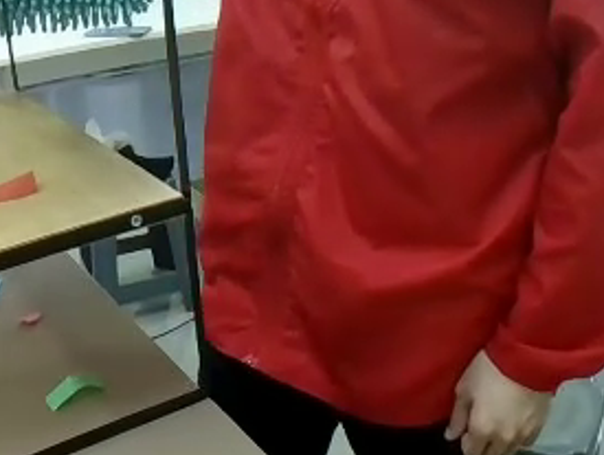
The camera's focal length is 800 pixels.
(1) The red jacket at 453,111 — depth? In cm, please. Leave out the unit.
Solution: 54.7
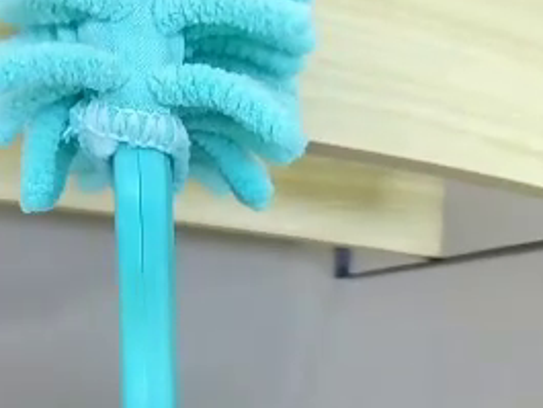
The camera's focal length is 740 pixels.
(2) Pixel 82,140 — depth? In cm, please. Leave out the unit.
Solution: 13.0
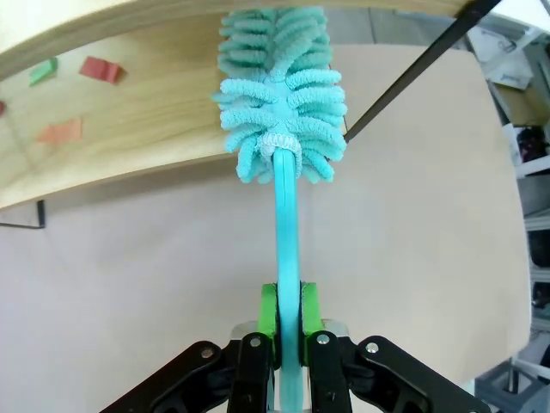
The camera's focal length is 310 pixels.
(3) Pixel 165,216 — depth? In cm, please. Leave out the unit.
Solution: 39.1
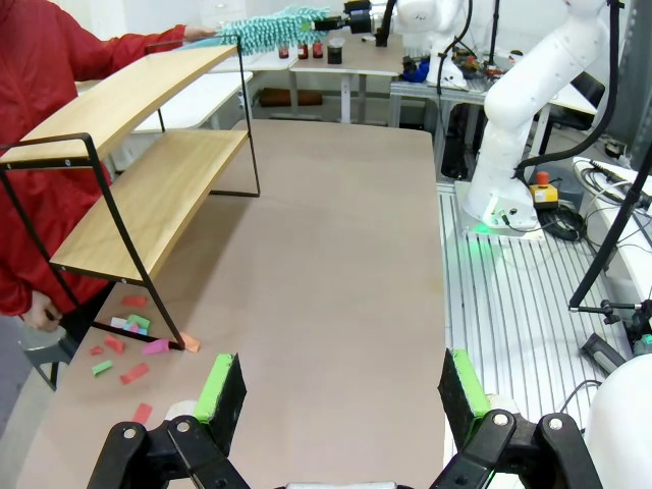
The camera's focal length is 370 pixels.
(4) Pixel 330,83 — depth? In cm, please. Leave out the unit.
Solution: 334.2
